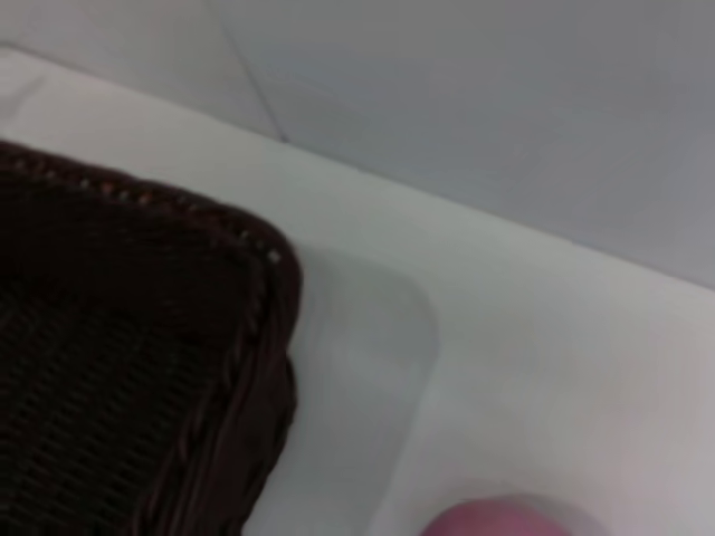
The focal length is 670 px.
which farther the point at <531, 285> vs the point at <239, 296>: the point at <531, 285>
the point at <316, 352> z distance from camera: 417 millimeters
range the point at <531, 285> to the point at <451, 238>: 60 millimeters
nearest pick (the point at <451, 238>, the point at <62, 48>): the point at <451, 238>
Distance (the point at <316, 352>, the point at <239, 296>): 81 millimeters
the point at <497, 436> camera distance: 368 millimeters
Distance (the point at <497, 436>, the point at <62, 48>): 425 millimeters
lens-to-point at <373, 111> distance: 379 millimeters
